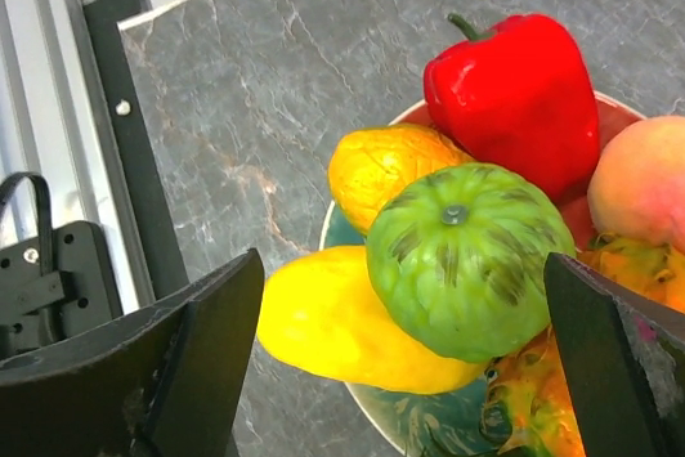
How far laterally do the gripper fingers have to travel to be aligned with the red pepper?
=> right 45 millimeters
how much further does the gripper need to advance to be level with the red pepper
=> 96 millimeters
How far to the left or right of where the gripper is pointing is the green fruit @ x=459, y=247?
=> right 18 millimeters
how far sideways is the plate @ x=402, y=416 from the tool tip
=> left 2 millimeters
I need the approach-axis distance from the fingertips to the green fruit @ x=459, y=247.
=> 11 millimeters
